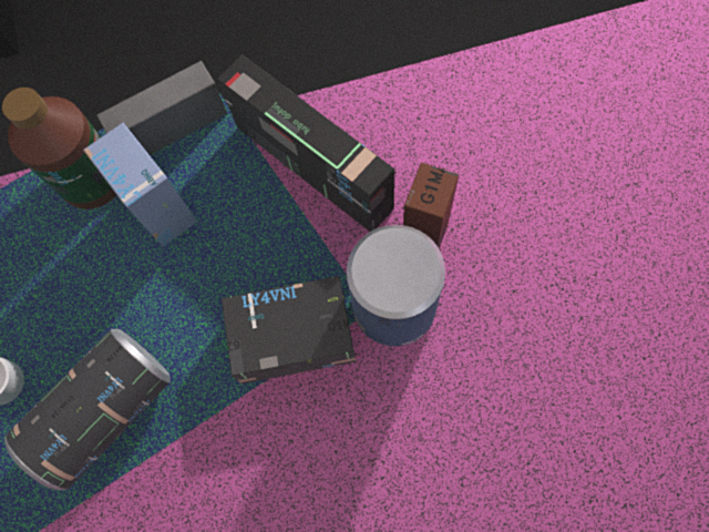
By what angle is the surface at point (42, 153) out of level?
approximately 54°
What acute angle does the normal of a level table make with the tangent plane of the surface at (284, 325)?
approximately 90°
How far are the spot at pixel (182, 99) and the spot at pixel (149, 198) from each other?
approximately 12 cm
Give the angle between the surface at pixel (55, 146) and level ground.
approximately 54°
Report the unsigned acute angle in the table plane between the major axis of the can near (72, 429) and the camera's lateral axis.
approximately 48°
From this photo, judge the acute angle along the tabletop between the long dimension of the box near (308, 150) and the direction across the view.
approximately 41°
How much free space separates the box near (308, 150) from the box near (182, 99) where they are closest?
approximately 2 cm
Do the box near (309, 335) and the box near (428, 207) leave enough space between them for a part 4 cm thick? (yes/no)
yes
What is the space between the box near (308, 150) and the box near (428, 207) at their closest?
approximately 2 cm
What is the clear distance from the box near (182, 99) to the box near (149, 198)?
approximately 2 cm
